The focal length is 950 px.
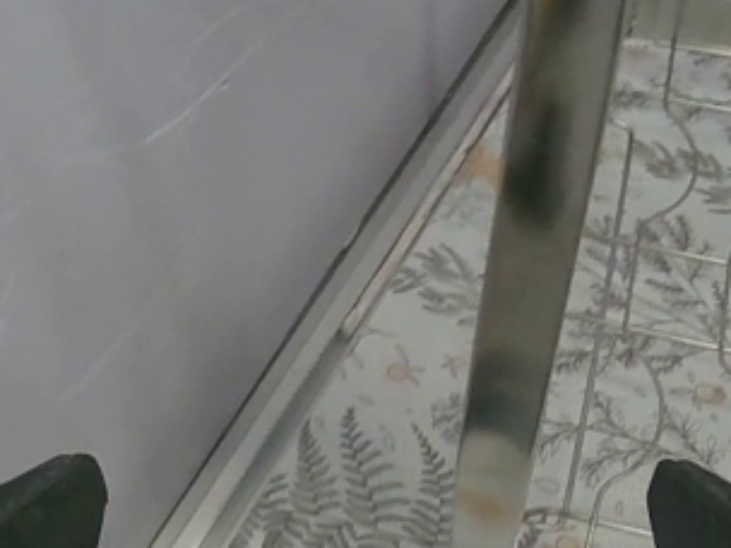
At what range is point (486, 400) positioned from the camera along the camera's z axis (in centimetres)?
23.3

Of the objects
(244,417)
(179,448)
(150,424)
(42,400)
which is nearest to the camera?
(42,400)

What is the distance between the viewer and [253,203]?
0.39 meters

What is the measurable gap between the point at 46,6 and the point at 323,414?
217 mm

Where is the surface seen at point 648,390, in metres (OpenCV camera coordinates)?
(0.123, 0.051, 0.406)

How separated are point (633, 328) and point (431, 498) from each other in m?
0.12

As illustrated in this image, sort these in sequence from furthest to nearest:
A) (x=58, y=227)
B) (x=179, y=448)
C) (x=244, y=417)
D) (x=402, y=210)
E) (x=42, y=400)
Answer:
(x=402, y=210) → (x=244, y=417) → (x=179, y=448) → (x=42, y=400) → (x=58, y=227)

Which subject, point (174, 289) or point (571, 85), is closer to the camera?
point (571, 85)

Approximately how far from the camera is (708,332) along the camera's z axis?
1.378 feet

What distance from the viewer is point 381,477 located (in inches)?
15.50

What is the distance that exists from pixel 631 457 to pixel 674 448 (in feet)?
0.06

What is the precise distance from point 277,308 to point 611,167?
0.18 m

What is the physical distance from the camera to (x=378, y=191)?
1.654 feet

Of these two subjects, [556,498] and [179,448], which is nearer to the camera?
[556,498]

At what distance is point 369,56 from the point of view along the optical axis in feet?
1.43

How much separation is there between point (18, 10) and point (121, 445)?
0.590 ft

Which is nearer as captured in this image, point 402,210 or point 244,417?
point 244,417

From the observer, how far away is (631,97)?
19.72 inches

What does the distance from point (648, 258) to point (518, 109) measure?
0.27 m

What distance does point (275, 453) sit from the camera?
40.7 cm

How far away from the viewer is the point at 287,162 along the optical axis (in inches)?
15.90

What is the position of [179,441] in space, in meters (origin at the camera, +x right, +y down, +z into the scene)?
(-0.081, 0.073, 0.406)

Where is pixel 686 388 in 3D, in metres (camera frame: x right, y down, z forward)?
(0.140, 0.050, 0.406)
